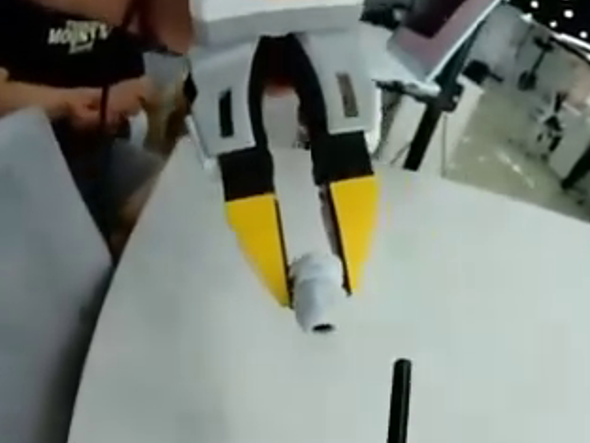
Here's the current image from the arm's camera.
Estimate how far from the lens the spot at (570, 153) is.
3.336 metres
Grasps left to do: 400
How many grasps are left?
400 grasps
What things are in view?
A gripper with yellow-tipped fingers, a small white fitting, a black rod, a pale table and a person in the background.
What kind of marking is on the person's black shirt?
Lettering
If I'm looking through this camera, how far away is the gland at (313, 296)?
0.147 metres
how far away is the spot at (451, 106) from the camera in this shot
0.690 metres
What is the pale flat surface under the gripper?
Table
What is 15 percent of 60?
It is 9
